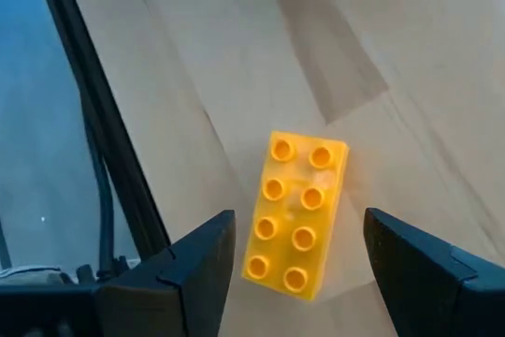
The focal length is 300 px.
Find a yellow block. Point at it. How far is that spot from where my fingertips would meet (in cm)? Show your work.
Where the fingertips would meet: at (303, 220), depth ≈ 10.9 cm
Yellow block: at (295, 214), depth ≈ 11.8 cm
Forward = object depth - fingertip depth = 11.8 - 10.9 = 0.9 cm
Right of the fingertips ≈ -0.2 cm
Down from the fingertips ≈ -0.1 cm
Total distance = sqrt(forward^2 + right^2 + down^2) = sqrt(0.9^2 + (-0.2)^2 + (-0.1)^2) = 0.9 cm
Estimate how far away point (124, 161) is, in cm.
17.3
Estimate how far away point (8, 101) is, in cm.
21.1
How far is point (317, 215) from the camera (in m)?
0.12
